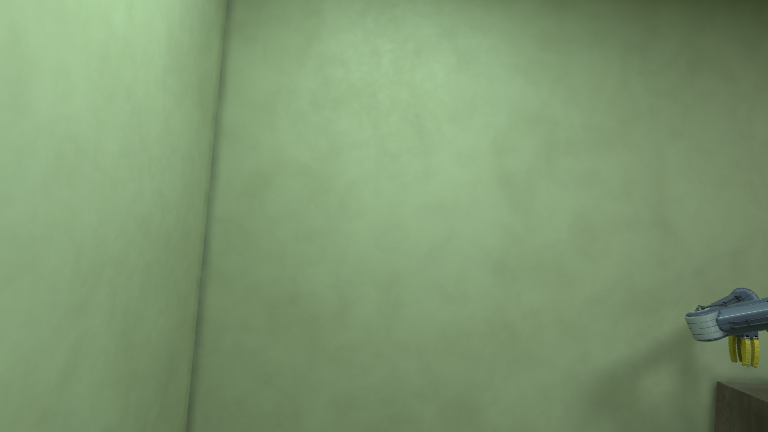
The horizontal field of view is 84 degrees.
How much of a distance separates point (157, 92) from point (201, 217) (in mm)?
580

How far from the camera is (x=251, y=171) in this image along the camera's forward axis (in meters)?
1.77

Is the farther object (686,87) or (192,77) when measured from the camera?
(686,87)

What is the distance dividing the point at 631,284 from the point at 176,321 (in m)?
1.85

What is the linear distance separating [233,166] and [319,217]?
40.8 cm

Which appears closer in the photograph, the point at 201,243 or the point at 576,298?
the point at 201,243

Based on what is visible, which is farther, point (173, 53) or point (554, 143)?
point (554, 143)

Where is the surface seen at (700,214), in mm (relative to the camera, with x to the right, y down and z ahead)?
(1407, -7, 1910)

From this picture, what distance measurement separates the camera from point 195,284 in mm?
1687

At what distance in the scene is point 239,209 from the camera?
1759 millimetres

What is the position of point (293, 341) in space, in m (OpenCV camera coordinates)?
(-0.370, 0.513, 1.757)

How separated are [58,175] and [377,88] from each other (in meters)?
1.23

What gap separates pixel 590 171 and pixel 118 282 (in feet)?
5.92

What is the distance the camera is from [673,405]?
6.139ft

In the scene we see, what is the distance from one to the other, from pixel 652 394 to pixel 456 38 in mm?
1760

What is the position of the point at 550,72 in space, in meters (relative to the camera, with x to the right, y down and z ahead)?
(0.728, -0.627, 1.879)

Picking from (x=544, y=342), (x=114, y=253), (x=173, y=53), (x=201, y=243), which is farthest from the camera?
(x=544, y=342)

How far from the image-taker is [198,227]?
1.67 meters

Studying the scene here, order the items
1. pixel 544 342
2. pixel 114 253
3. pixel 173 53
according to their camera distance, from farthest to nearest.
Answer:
pixel 544 342, pixel 173 53, pixel 114 253

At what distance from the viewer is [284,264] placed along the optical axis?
5.791 feet

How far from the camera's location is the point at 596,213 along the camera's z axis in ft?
6.15

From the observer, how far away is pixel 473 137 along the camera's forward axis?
184.3 centimetres

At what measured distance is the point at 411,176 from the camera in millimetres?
1817
